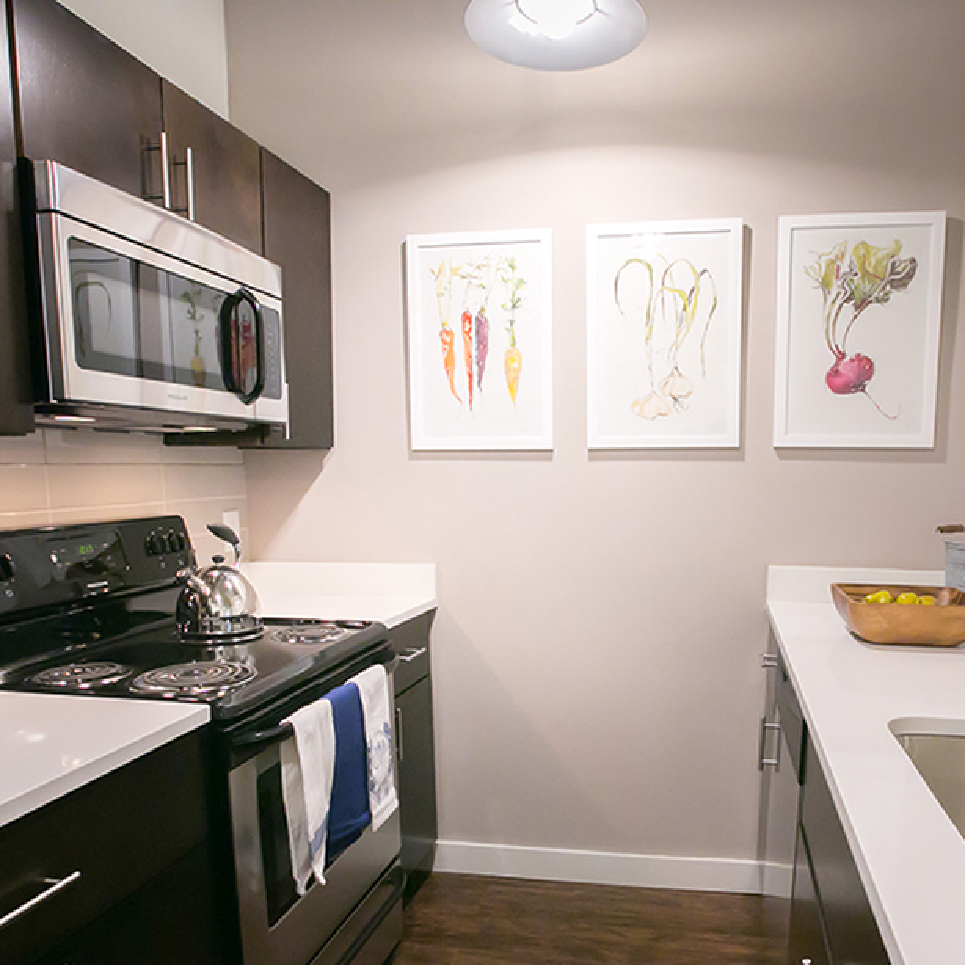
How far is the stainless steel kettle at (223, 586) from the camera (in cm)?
187.4
